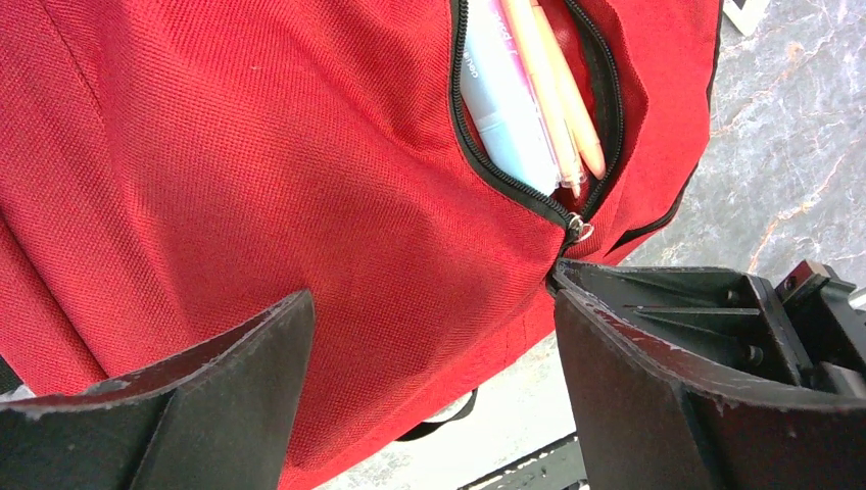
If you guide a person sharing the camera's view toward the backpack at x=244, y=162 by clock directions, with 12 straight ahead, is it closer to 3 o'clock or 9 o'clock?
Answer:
9 o'clock
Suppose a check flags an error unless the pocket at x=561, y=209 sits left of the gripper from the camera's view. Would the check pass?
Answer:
no
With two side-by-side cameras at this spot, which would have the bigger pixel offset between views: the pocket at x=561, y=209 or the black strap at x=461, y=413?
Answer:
the pocket
